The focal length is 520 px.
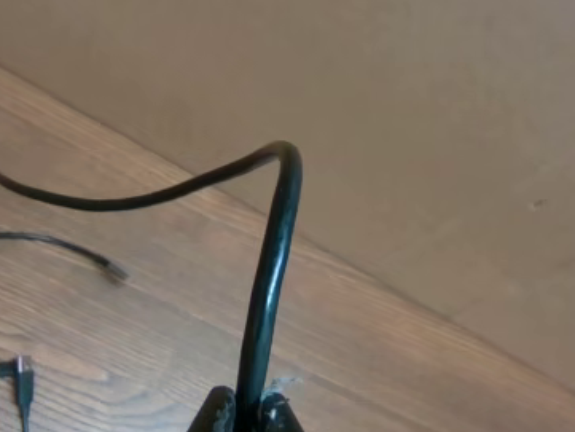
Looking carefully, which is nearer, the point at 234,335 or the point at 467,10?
the point at 467,10

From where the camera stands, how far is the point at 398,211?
599 millimetres

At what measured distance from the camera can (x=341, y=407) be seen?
0.57 metres

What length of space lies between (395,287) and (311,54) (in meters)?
0.35

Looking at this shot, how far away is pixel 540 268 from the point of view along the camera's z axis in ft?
2.04

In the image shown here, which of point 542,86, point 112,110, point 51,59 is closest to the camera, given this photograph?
point 542,86

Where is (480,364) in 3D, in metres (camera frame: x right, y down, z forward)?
(0.267, 0.207, 0.729)

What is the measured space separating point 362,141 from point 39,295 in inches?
13.64

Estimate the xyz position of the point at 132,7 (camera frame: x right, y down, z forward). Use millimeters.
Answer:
(-143, -192, 473)

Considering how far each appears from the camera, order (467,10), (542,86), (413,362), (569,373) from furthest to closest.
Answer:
(569,373) → (413,362) → (542,86) → (467,10)

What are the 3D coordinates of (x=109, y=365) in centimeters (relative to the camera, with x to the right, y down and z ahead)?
(-16.4, 13.8, 46.1)

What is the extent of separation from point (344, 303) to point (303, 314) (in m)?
0.07

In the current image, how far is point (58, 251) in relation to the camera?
1.597 feet

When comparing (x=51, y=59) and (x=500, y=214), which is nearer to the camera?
(x=51, y=59)

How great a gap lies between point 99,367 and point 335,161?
31.4cm

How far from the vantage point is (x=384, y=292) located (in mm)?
697

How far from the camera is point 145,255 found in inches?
21.08

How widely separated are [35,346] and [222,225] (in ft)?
0.81

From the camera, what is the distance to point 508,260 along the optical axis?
0.62m

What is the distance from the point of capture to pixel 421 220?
0.60 meters

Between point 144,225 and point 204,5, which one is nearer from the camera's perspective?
point 204,5

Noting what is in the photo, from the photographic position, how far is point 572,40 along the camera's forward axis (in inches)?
16.75

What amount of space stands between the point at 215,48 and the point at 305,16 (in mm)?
92
